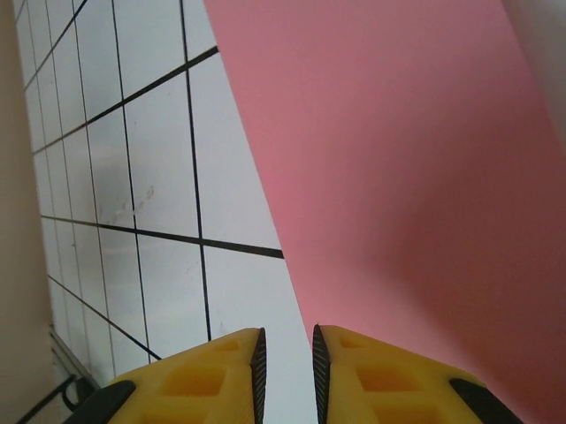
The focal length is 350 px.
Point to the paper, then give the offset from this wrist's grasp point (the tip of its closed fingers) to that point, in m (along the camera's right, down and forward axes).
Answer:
[398, 177], offset (0.035, -0.047, 0.018)

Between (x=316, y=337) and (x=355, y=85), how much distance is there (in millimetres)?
83

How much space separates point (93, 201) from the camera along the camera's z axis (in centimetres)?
35.1

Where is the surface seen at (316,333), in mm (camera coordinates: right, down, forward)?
(9, 32, 94)

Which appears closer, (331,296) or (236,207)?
(331,296)

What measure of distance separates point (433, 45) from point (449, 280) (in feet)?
0.224

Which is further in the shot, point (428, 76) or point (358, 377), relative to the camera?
point (428, 76)

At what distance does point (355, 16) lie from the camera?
0.379ft

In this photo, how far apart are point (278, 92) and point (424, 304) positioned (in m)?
0.099

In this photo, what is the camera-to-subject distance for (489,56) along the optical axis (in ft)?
0.294

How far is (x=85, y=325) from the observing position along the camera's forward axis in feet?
1.436

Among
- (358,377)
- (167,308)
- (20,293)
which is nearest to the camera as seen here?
(358,377)

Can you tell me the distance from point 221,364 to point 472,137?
0.281ft

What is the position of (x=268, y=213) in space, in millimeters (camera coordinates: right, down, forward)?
(-6, -1, 159)

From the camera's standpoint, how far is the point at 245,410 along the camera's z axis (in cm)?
6.3

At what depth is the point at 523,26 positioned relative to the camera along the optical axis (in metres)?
0.084

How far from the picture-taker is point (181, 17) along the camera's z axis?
0.635ft

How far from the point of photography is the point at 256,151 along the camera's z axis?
0.528 feet
